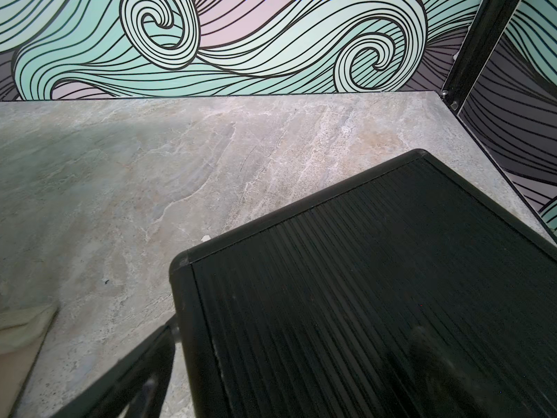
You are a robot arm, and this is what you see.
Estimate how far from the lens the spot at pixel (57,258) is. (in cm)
That's 21.0 cm.
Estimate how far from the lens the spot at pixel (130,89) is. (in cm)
That's 42.2 cm.
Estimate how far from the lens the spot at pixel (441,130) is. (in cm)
That's 33.0 cm.
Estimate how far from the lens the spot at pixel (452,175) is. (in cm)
That's 18.2 cm.
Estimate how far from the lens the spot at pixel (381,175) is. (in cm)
That's 18.6 cm.
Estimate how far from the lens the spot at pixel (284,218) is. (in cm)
That's 16.2 cm.
